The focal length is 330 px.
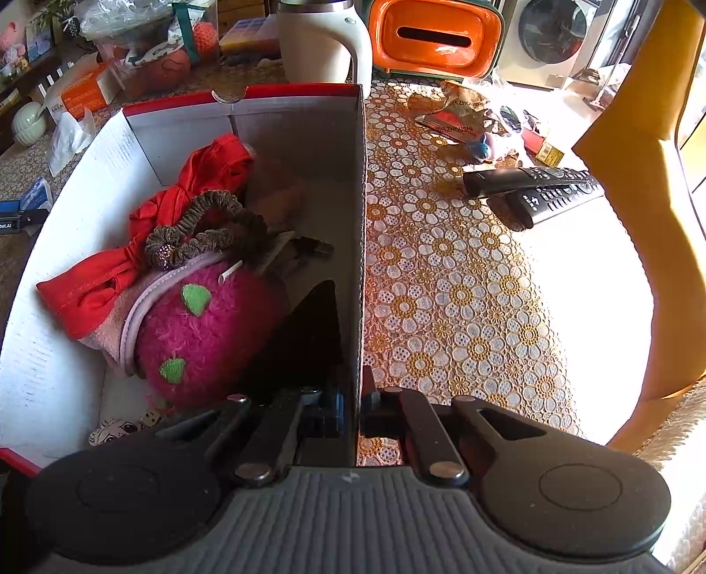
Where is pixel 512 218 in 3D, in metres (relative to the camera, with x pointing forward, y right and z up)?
(0.274, 0.144, 0.090)

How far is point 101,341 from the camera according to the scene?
0.144 meters

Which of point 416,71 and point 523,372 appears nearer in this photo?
point 523,372

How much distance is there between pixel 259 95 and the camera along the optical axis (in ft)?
0.589

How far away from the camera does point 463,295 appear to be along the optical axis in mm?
242

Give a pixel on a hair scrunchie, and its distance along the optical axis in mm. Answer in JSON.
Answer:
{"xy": [202, 234], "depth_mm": 168}

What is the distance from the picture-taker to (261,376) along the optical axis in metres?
0.159

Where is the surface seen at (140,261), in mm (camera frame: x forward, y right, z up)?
(166, -132, 32)

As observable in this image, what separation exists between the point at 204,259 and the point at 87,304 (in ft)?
0.251

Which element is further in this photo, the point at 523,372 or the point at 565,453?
the point at 523,372

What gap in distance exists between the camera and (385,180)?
287 mm

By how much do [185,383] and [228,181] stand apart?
0.423 feet

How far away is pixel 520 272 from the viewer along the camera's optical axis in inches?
9.83

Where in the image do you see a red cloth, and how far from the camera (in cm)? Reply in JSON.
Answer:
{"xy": [154, 211], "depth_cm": 16.8}

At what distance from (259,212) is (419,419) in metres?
0.183

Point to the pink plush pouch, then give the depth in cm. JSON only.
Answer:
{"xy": [206, 335], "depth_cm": 15.0}

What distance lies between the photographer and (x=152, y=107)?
0.575 ft

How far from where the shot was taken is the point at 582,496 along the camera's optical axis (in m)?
0.045

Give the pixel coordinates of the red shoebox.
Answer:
[358,220]

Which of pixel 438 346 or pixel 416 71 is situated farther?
pixel 416 71

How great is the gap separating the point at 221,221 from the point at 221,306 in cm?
6.0
